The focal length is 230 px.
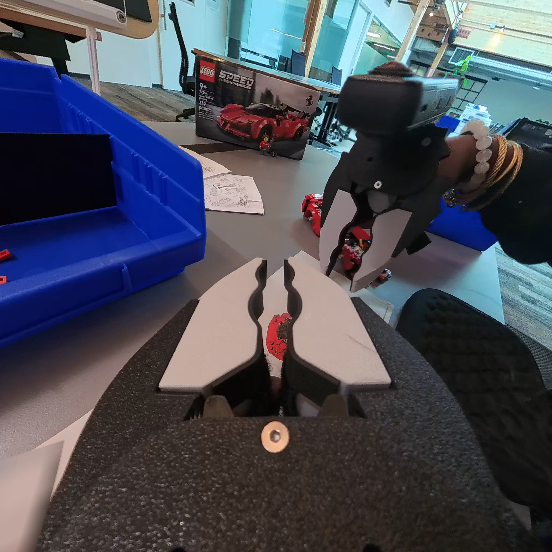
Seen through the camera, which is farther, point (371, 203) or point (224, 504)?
point (371, 203)

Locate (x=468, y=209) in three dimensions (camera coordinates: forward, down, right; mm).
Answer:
(248, -71, 206)

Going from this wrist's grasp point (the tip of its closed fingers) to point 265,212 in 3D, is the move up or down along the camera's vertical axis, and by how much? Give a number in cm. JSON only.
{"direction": "up", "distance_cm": 8.8}

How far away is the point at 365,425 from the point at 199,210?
171 mm

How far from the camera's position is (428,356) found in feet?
0.649

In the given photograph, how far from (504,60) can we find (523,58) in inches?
11.98

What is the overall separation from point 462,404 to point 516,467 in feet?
0.130

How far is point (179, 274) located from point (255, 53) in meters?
6.266

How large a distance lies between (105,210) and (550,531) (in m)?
0.438

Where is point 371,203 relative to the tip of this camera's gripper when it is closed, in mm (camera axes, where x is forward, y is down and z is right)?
(73, -60, 90)

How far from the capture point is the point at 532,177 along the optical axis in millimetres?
210

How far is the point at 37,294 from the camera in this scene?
0.121m

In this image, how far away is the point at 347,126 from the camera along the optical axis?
13.9 cm

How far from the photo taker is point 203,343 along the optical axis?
7.6 centimetres

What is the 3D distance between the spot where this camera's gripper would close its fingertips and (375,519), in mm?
118

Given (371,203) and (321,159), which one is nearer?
(371,203)

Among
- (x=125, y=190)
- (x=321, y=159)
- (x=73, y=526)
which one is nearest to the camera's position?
(x=73, y=526)

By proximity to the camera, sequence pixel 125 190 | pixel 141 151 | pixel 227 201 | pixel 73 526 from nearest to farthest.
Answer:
pixel 73 526
pixel 141 151
pixel 125 190
pixel 227 201

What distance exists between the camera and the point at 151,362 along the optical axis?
2.78 inches

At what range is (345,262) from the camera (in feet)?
0.920

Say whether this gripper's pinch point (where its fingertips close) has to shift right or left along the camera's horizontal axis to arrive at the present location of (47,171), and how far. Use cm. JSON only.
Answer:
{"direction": "left", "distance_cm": 20.3}

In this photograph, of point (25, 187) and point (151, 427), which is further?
point (25, 187)

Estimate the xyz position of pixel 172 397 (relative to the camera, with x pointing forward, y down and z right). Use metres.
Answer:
(0.062, 0.032, -0.028)

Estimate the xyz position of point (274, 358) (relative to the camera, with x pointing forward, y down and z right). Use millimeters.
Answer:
(179, 64, -1)

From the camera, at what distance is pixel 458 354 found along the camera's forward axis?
0.675 ft

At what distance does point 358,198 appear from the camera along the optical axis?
218 millimetres

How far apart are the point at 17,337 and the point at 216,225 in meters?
0.207
